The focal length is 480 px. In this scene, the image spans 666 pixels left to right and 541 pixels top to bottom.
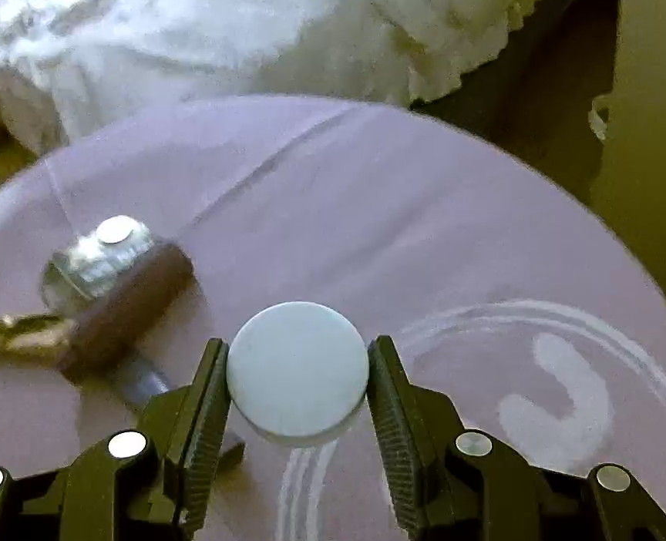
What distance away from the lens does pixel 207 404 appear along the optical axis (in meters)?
0.09

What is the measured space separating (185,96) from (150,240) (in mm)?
280

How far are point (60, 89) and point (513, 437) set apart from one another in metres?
0.81

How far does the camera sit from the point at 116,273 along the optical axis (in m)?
0.24

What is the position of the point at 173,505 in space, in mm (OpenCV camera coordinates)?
(-25, 39, 68)

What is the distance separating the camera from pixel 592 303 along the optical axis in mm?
182

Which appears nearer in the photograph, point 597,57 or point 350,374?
point 350,374

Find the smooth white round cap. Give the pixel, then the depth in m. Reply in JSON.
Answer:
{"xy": [296, 380], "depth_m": 0.116}

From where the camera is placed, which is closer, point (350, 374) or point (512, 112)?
point (350, 374)

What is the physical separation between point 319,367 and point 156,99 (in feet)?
1.58

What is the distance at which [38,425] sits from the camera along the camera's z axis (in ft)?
0.67

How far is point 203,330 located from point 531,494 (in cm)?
17.8

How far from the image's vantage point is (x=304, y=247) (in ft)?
0.78

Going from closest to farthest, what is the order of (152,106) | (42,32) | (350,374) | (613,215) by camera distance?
(350,374)
(152,106)
(613,215)
(42,32)

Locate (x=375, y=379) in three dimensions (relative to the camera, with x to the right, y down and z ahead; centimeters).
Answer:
(1.1, 2.7, 11.8)

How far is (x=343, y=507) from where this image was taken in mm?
161

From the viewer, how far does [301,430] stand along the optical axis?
11.2 centimetres

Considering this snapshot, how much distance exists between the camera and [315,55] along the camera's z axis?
1.668ft
